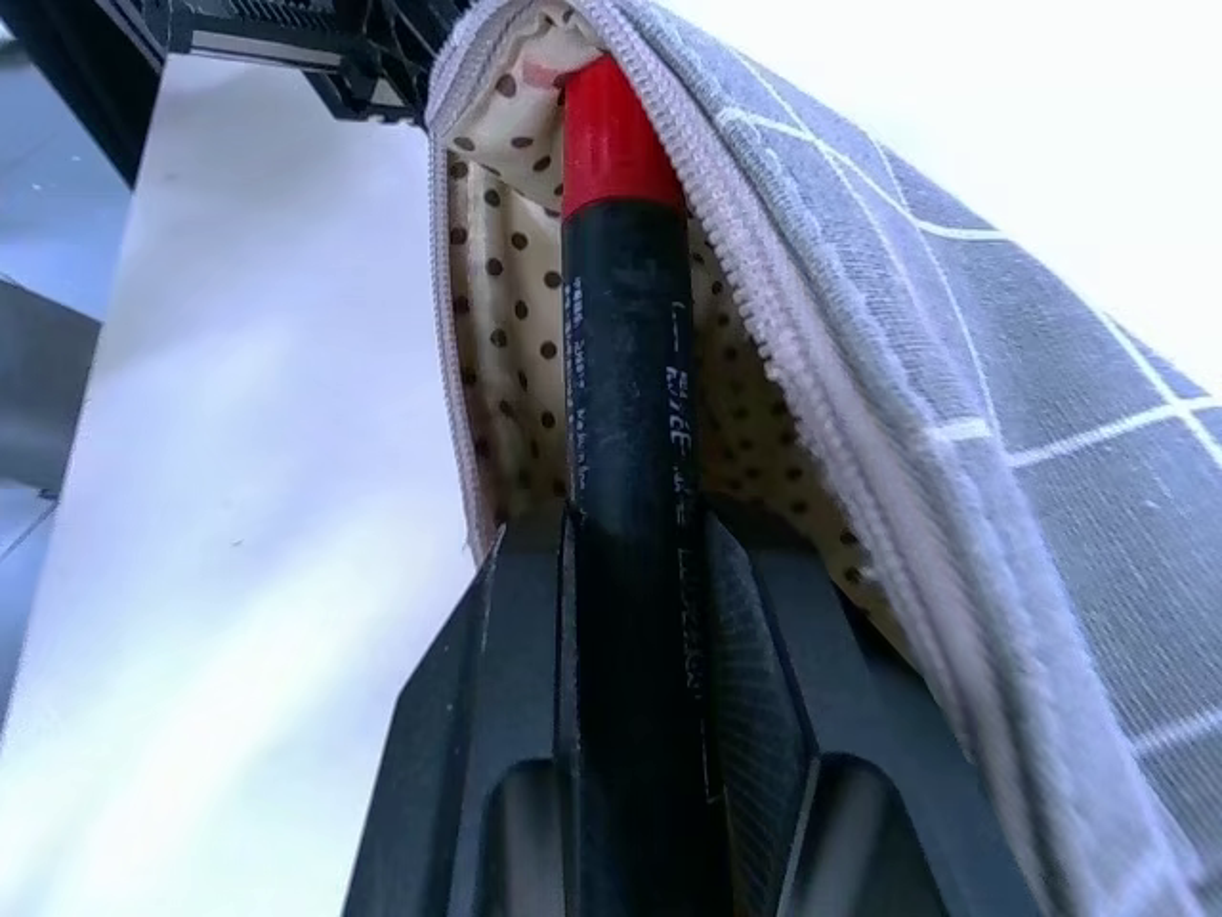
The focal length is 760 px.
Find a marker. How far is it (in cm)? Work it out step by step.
Position in the image: (621, 325)
Endpoints: (572, 490), (698, 485)
Apparent size = √((698 − 572)² + (490 − 485)²) = 126 px
Actual size ≈ 1.6 cm
Distance = focal length × actual size / apparent size = 760 × 1.6 / 126 = 9.7 cm
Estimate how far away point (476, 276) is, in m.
0.12
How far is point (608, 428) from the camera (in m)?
0.10
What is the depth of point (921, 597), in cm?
6.7
